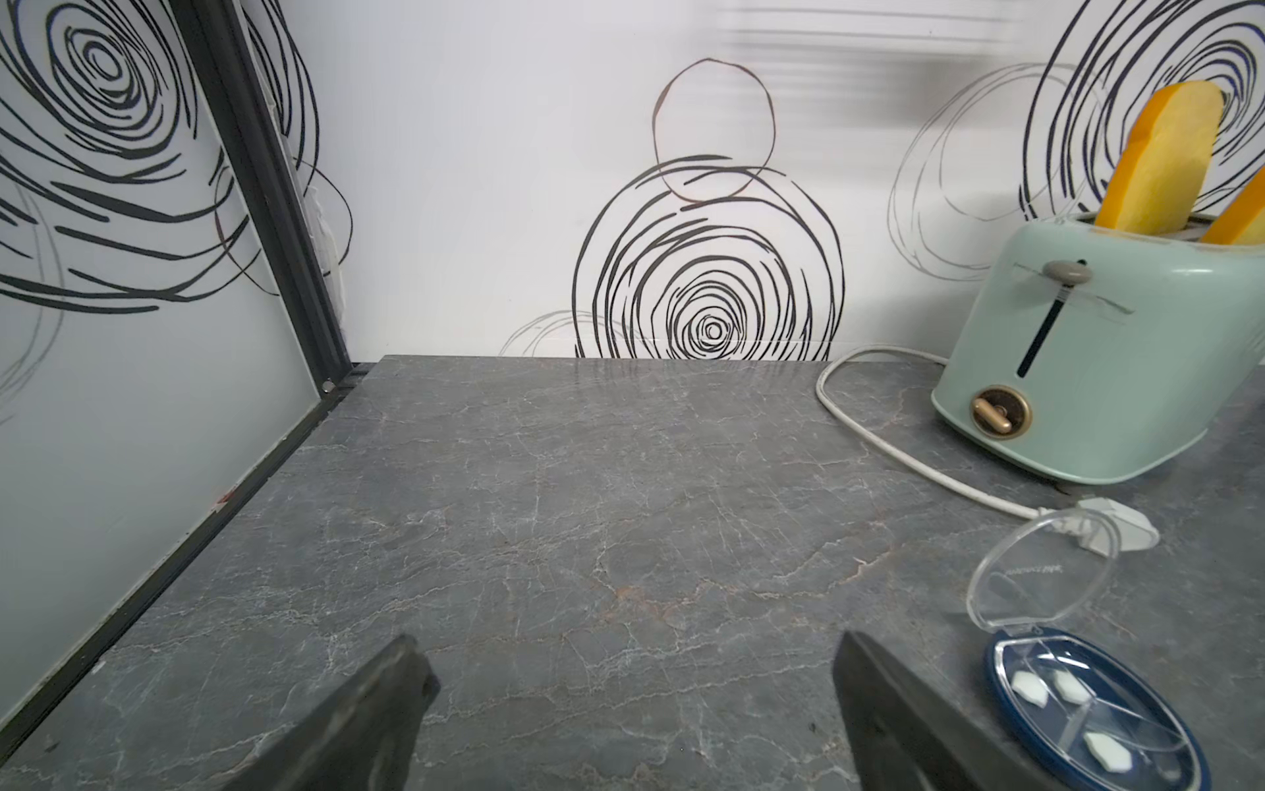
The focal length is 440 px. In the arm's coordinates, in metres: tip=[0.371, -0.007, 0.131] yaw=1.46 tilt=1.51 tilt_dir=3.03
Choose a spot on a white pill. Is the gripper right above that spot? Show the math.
White pill: at (1109, 751)
Spot straight below the gripper: below the image
Offset right in the image ~ 0.204 m
Offset up in the image ~ 0.033 m
Image right, in the arm's axes = (cos(yaw), sin(yaw)) = (cos(1.46), sin(1.46)) = (0.111, 0.994)
Image up, in the arm's axes = (-sin(yaw), cos(yaw)) = (-0.994, 0.111)
Move = offset right * image right + offset up * image up = 0.204 * (0.111, 0.994) + 0.033 * (-0.994, 0.111) = (-0.010, 0.206) m
Target = tip + move = (0.371, -0.007) + (-0.010, 0.206) = (0.361, 0.199) m
Distance to move = sqrt((-0.010)**2 + 0.206**2) = 0.206 m
Lined up (within 0.02 m)? 0.206 >= 0.02, so no
